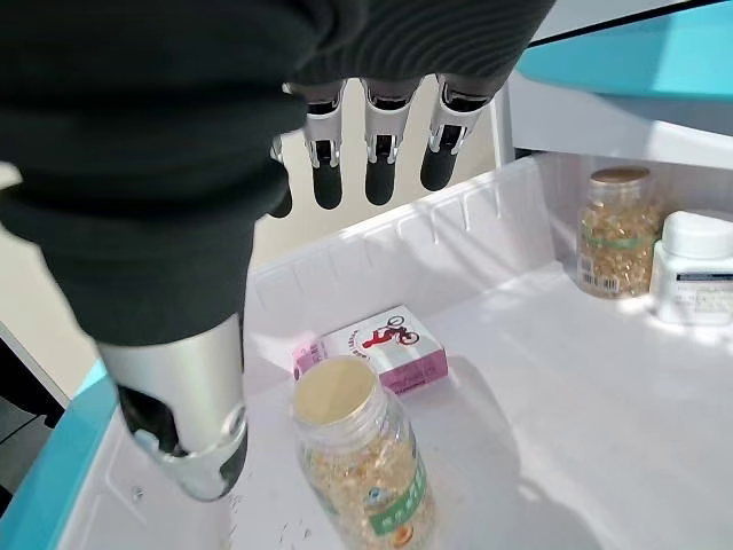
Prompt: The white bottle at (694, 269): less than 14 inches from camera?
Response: Yes

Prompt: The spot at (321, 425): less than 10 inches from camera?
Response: Yes

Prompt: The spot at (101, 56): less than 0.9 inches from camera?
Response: No

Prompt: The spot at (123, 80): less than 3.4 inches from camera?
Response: Yes

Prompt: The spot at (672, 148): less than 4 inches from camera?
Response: No

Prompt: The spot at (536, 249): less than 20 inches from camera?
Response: Yes

